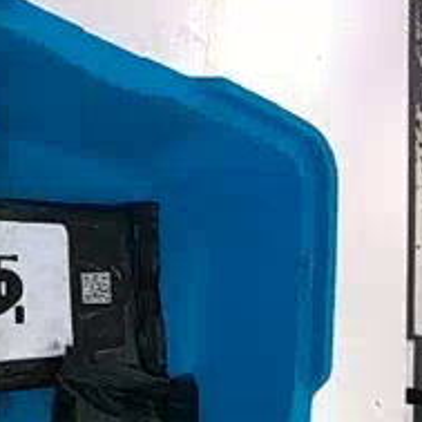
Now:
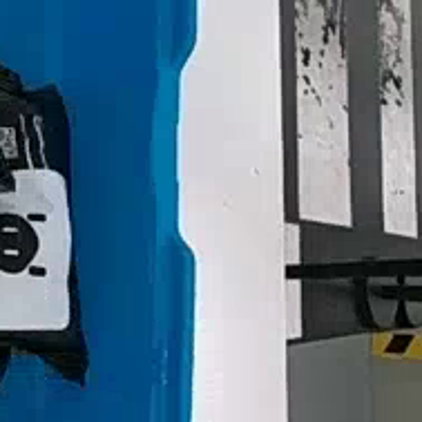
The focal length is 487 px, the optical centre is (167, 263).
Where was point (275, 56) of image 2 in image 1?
[405, 282]
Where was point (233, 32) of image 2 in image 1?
[363, 270]
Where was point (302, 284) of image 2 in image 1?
[419, 410]
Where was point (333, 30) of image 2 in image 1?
out of view
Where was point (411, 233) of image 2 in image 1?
out of view
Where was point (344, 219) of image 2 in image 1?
out of view
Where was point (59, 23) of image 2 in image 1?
[203, 314]
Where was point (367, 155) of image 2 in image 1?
out of view
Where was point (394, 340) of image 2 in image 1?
out of view
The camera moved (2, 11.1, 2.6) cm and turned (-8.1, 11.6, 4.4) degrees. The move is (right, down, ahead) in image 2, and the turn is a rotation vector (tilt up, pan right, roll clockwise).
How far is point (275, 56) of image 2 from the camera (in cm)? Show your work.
Match in image 1: (405, 282)
Lens distortion: small
Without the rotation = (405, 282) rotated by (8.1, -11.6, -4.4) degrees = (292, 200)
Parallax in y = 200 − 56 = 144 px
Pixels from centre = 200 − 263 = -63 px
Depth = (focal length × move down − pixels from centre × move ahead) ÷ parallax = (487 × 11.1 − (-63) × 2.6) ÷ 144 = (5405.7 − (-163.8)) ÷ 144 = 5569.5 ÷ 144 = 38.7 cm
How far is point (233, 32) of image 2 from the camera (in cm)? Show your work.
Match in image 1: (363, 270)
Lens distortion: small
Without the rotation = (363, 270) rotated by (8.1, -11.6, -4.4) degrees = (254, 192)
Parallax in y = 192 − 32 = 160 px
Pixels from centre = 192 − 263 = -71 px
Depth = (focal length × move down − pixels from centre × move ahead) ÷ parallax = (487 × 11.1 − (-71) × 2.6) ÷ 160 = (5405.7 − (-184.6)) ÷ 160 = 5590.3 ÷ 160 = 34.9 cm
